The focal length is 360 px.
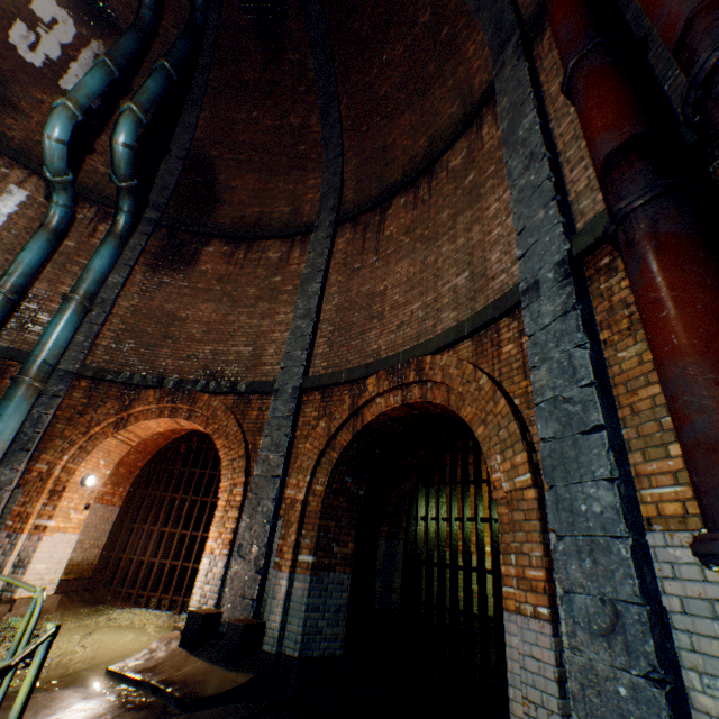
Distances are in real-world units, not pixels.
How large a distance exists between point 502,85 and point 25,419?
11223 millimetres

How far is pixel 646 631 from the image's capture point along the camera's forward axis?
2189mm

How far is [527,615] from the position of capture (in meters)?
3.07

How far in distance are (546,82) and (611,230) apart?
4.15 meters

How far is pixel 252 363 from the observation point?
8.58m

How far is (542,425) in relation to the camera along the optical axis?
3.39 metres

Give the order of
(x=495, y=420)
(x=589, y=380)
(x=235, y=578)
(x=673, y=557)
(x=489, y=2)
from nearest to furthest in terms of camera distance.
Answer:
(x=673, y=557) → (x=589, y=380) → (x=495, y=420) → (x=235, y=578) → (x=489, y=2)

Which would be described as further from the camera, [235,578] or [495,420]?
[235,578]

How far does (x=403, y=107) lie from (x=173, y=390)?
9.42 m

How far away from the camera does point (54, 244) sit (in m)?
8.92

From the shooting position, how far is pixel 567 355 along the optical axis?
10.8 feet

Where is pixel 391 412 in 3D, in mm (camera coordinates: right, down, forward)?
(550, 917, 6180)

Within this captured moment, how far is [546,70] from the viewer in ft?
17.3

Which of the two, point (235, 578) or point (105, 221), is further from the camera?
point (105, 221)

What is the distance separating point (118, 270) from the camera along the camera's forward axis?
31.3 ft

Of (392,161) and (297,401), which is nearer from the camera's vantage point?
(297,401)

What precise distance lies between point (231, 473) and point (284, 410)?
1.60m

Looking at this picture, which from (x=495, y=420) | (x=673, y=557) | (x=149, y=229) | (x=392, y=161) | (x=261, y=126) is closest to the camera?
(x=673, y=557)

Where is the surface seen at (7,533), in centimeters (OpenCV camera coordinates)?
(-663, 327, 677)

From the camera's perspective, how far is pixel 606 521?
2590 mm

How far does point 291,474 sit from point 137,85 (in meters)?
12.8

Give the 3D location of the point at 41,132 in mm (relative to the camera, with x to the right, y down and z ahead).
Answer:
(-8728, -6234, 9852)

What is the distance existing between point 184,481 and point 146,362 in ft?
11.8
